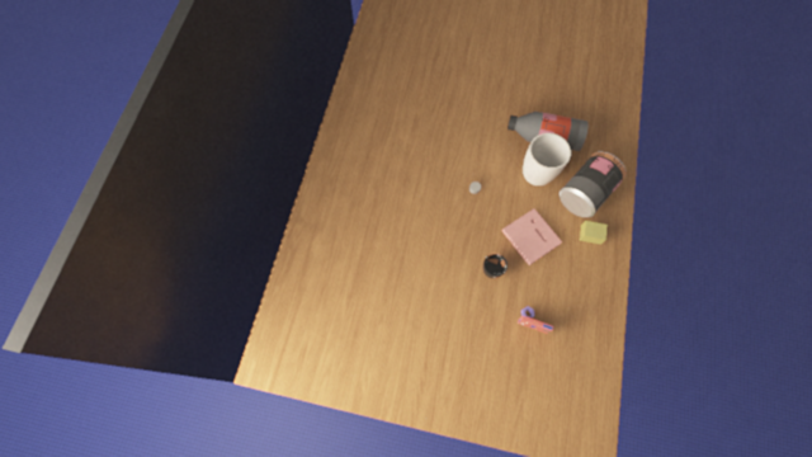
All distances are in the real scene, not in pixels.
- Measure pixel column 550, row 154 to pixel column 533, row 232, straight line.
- approx. 16 centimetres
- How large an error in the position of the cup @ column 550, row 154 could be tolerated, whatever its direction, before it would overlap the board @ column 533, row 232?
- approx. 5 centimetres
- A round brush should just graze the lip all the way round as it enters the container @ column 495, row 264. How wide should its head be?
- approx. 4 centimetres
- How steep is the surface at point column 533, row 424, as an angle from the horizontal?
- approx. 0 degrees
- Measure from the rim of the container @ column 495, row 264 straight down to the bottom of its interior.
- approx. 2 centimetres
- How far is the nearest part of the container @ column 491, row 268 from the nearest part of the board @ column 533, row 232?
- approx. 4 centimetres
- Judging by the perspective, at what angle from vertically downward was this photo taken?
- approx. 20 degrees
